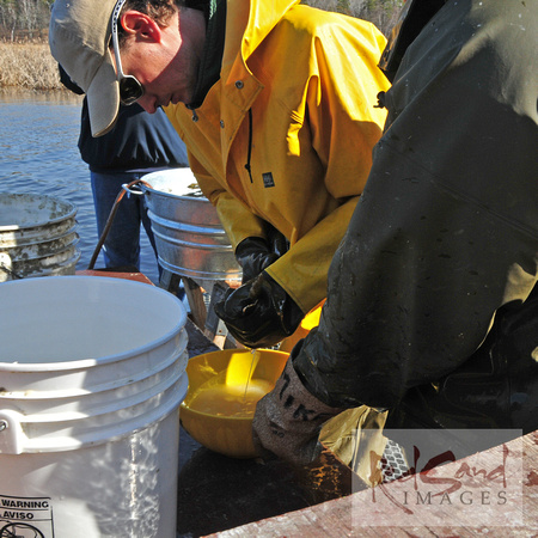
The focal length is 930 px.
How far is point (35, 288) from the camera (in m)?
1.298
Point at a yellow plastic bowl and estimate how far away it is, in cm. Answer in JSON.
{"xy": [228, 397], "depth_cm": 164.9}
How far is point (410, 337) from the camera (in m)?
1.169
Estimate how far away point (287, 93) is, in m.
1.542
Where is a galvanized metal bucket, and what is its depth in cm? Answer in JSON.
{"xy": [188, 228], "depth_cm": 229.4}
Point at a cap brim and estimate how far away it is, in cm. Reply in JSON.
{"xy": [103, 98], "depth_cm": 159.8}
